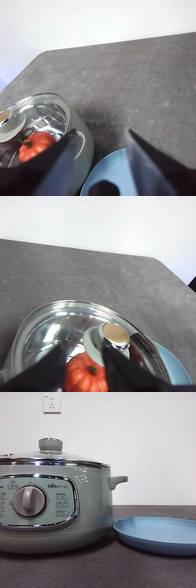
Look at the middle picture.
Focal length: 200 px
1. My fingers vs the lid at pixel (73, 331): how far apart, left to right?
left 0.022 m
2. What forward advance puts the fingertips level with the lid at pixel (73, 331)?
0.225 m
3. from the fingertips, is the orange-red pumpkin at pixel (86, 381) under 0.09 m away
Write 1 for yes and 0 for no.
0
